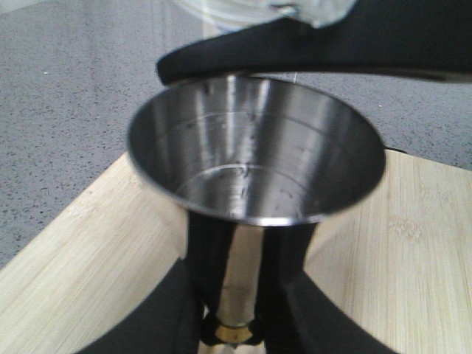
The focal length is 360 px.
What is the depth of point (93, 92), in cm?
35.1
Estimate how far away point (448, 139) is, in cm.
35.0
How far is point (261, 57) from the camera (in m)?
0.074
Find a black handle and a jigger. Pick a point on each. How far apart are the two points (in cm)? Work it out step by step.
Black handle: pixel (414, 38), depth ~ 6.1 cm
Jigger: pixel (261, 158), depth ~ 11.4 cm
Offset across the image ~ 2.9 cm
Depth offset = 11.4 - 6.1 = 5.3 cm
Straight-line distance = sqrt(offset across the image**2 + depth offset**2) = sqrt(2.9**2 + 5.3**2) = 6.0 cm
